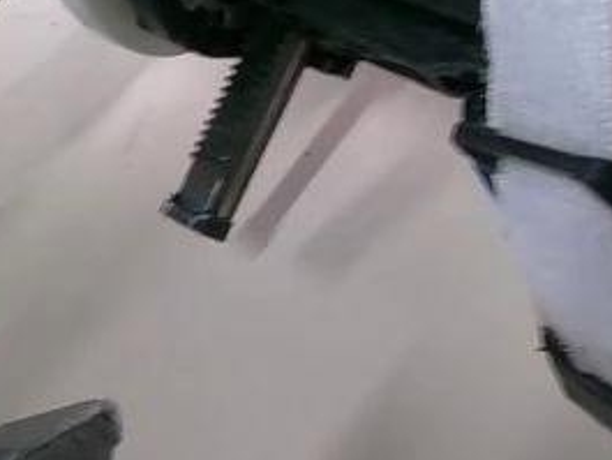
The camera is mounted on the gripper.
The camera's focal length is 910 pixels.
1. What's the depth to the point at (x=444, y=380) in mm? Leave out the unit.
158
2. Depth to the point at (x=382, y=442), please. I need it in mm. Leave out the unit.
157
3. Depth-wise, the point at (x=393, y=276) or the point at (x=594, y=105): which comes first?
point at (x=594, y=105)
4. Pick the farther one: the point at (x=306, y=225) or the point at (x=546, y=100).
point at (x=306, y=225)
